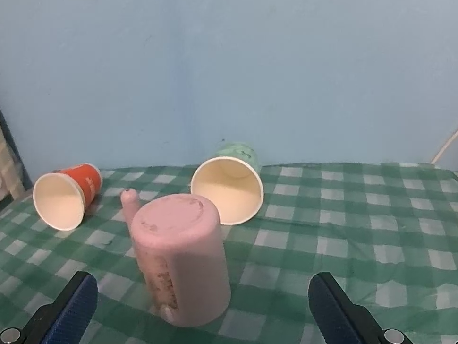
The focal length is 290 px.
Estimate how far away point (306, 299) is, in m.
0.24
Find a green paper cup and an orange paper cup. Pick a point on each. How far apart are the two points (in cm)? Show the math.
Green paper cup: pixel (230, 187), depth ≈ 40.0 cm
Orange paper cup: pixel (67, 196), depth ≈ 41.8 cm
Offset across the image ≈ 24.8 cm
Depth offset = 41.8 - 40.0 = 1.8 cm
Total distance = √(offset across the image² + depth offset²) = √(24.8² + 1.8²) = 24.9 cm
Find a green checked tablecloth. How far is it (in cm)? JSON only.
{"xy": [358, 251], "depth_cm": 28.0}
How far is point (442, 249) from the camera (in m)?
0.25
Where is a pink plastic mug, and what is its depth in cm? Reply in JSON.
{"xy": [185, 261], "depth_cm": 20.0}
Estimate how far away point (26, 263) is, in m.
0.33
